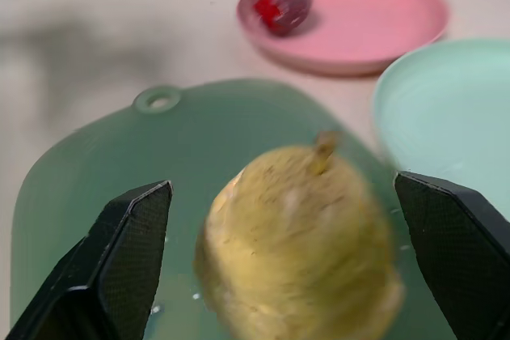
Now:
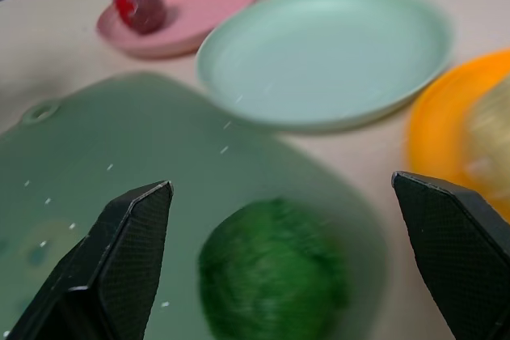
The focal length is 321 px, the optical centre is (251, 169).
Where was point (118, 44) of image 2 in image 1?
[255, 40]
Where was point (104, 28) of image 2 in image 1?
[243, 16]
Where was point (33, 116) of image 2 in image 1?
[147, 101]
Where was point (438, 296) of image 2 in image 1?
on the gripper
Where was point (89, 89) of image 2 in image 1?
[213, 85]
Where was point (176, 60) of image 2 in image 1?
[320, 78]
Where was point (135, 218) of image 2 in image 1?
on the gripper
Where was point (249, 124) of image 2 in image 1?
hidden
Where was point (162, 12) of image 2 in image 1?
[307, 13]
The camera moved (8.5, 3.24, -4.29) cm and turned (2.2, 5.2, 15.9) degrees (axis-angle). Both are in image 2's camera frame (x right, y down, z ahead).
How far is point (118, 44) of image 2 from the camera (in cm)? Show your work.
In image 1: (255, 40)
Lens distortion: small
Corrected for the turn = (255, 40) rotated by (-2.2, -5.2, -15.9) degrees = (193, 61)
Disparity in x = 193 - 118 = 75 px
Pixels from centre = 193 - 251 = -58 px
Depth = (focal length * move right - pixels from centre * move ahead) / disparity = (321 * 8.5 - (-58) * (-4.29)) / 75 = (2728.5 - 248.82) / 75 = 2479.68 / 75 = 33.1 cm
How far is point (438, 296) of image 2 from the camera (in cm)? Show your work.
In image 1: it moves with the camera, so can't triangulate
Depth: about 7.7 cm
